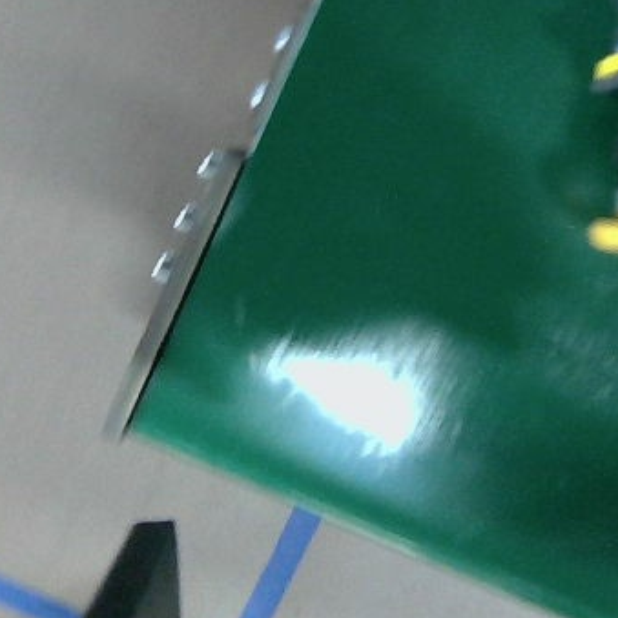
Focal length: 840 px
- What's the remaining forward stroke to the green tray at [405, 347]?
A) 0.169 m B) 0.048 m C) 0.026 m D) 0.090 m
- B
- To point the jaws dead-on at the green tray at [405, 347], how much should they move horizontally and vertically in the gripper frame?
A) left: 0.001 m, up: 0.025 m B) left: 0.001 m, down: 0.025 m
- A
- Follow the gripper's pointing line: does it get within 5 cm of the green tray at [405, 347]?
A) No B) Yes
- B
